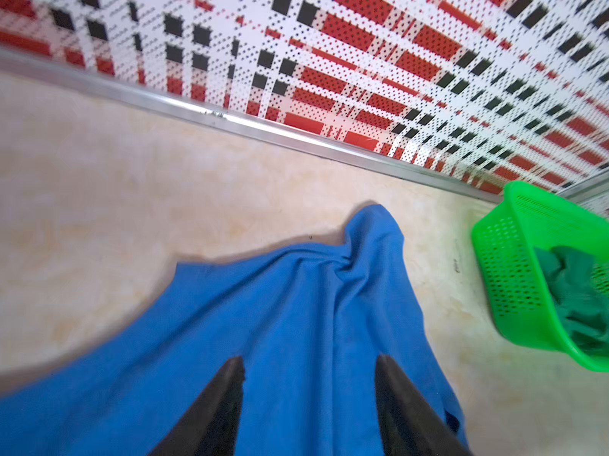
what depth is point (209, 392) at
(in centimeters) Point (209, 392) is at a depth of 7.5 centimeters.
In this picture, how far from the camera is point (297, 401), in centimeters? Relative to the camera, point (297, 401) sits at a depth of 25.1 centimeters.
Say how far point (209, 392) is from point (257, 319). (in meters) Straight-line distance, point (209, 392) to point (257, 319): 0.199 meters.
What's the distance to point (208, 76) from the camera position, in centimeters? The camera is separated from point (208, 76) by 34.7 centimeters.
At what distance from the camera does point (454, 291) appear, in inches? Point (454, 291) is at a depth of 15.6 inches.
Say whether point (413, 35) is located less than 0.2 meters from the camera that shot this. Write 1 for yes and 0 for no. 0
